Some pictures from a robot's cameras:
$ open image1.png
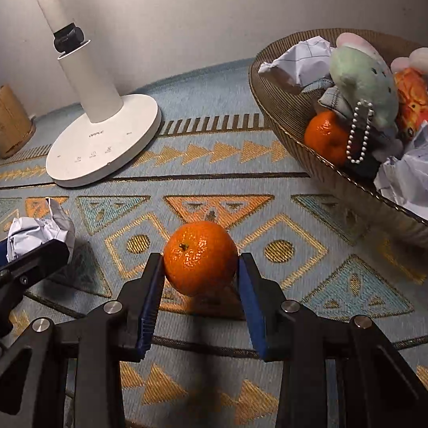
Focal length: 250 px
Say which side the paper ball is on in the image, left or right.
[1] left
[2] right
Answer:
1
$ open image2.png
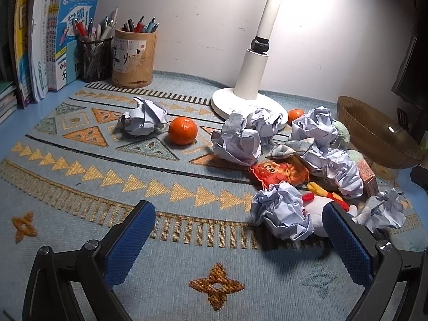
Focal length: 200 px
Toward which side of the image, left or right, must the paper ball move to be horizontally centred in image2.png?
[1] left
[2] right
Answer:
1
